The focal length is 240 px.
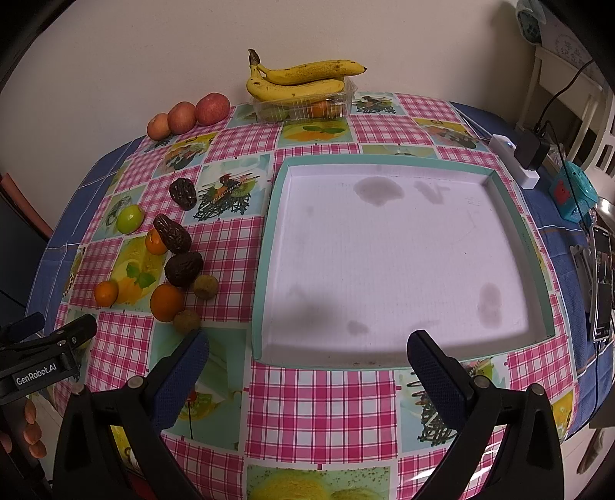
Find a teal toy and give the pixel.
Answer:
[572,192]

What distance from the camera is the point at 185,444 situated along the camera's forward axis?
0.479 feet

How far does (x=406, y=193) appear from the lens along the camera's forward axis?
9.95 inches

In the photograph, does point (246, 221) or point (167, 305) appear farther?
point (246, 221)

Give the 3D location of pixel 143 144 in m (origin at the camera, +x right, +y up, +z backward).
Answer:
(-0.433, 0.319, -0.456)

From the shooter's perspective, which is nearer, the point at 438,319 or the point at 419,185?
the point at 438,319

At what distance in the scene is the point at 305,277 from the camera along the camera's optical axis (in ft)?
0.71

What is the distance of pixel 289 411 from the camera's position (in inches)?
6.40

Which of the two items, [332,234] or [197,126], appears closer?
[332,234]

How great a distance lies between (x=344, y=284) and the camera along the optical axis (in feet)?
0.69

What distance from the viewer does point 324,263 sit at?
0.727ft

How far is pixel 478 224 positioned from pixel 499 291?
8.5cm

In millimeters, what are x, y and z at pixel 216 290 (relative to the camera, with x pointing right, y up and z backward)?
(-86, -25, -214)

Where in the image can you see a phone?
(602, 284)

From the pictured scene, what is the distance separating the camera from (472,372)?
154 millimetres

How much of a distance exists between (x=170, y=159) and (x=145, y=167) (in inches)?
2.85

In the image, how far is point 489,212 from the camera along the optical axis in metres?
0.23

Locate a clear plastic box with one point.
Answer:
[303,107]

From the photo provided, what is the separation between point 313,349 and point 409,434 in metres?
0.11

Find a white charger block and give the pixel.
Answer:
(514, 162)

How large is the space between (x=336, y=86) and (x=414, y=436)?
475 millimetres
